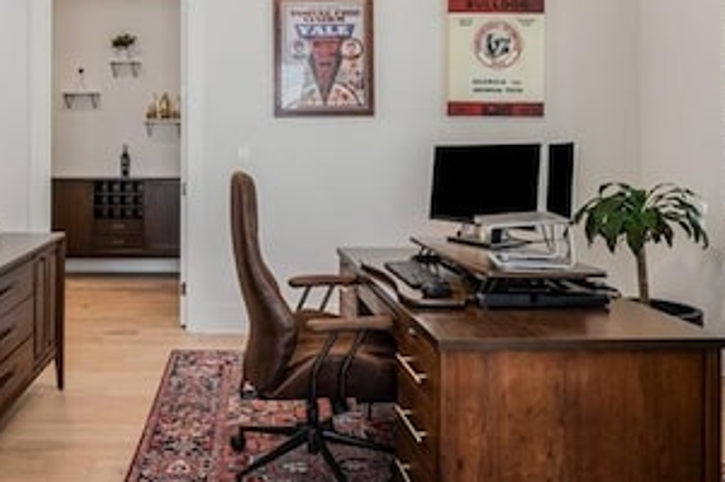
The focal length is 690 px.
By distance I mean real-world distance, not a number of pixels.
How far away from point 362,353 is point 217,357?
5.08 feet

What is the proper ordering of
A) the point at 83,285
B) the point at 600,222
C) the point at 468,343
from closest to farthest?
the point at 468,343 → the point at 600,222 → the point at 83,285

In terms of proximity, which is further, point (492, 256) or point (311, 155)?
point (311, 155)

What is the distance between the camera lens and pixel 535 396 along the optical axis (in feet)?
6.29

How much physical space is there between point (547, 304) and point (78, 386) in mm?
2222

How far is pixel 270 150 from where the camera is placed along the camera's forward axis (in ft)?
13.7

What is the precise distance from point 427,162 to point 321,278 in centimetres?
170

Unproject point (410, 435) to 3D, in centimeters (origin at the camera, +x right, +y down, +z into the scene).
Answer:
(12, 54, 213)

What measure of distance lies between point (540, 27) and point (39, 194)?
325cm

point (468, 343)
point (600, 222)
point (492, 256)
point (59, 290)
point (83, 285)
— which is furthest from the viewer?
point (83, 285)

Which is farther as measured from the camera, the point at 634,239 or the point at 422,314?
the point at 634,239

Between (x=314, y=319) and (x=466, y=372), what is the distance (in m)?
0.73

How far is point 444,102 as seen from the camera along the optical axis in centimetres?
432

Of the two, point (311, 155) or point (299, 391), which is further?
point (311, 155)

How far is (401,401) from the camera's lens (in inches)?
89.7

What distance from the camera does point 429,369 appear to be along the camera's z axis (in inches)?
76.7

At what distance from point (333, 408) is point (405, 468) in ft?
2.63

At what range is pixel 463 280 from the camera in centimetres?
248

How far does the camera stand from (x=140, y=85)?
19.7ft

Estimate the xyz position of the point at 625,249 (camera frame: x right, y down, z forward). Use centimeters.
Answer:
(154, 1, 459)

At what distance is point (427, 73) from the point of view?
4.29 metres

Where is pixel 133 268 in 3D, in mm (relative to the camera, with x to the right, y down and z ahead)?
(-2016, 244, 5899)

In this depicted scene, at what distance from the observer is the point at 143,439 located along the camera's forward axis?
2.76 m
